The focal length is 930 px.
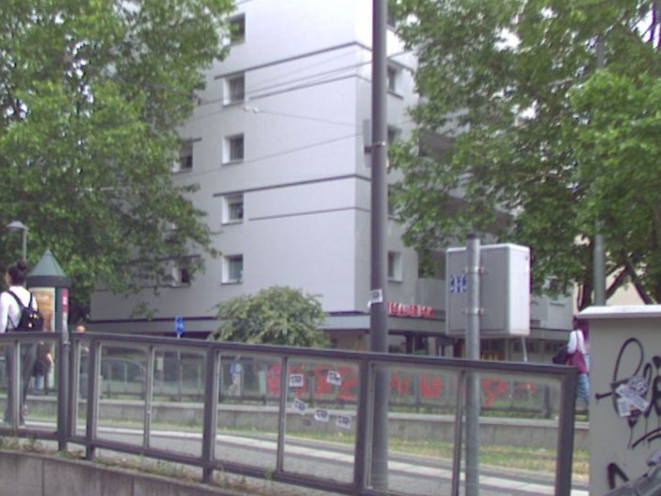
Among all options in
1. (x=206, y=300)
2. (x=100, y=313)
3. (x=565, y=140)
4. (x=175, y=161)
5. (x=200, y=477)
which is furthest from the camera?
(x=100, y=313)

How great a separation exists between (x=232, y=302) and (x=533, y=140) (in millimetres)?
12252

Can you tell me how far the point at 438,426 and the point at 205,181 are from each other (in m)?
31.6

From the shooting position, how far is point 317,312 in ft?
113

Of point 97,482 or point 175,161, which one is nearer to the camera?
point 97,482

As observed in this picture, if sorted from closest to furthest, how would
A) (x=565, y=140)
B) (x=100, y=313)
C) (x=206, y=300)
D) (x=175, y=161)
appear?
(x=565, y=140) → (x=175, y=161) → (x=206, y=300) → (x=100, y=313)

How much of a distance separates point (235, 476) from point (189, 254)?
39.5 metres

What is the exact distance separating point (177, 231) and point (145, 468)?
3707 cm

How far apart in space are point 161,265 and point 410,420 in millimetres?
32418

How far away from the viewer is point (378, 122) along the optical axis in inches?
231

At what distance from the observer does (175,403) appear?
2106 cm

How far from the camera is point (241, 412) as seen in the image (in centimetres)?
1708

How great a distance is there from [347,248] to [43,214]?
1295 cm

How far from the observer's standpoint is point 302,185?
41571mm

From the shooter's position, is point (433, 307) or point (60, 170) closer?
point (60, 170)

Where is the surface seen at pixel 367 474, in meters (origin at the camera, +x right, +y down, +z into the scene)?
(0.26, 1.54, 6.55)

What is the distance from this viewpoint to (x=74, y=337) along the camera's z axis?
7.00 metres

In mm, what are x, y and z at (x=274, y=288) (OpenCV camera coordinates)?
(-2563, 1756, 42091)

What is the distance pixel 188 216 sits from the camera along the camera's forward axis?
139 feet

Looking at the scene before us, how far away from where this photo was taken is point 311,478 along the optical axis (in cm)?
565

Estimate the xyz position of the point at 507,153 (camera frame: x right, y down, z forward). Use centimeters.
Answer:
(600, -309, 3399)

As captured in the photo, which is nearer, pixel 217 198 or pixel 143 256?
pixel 143 256

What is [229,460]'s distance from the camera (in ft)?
19.9
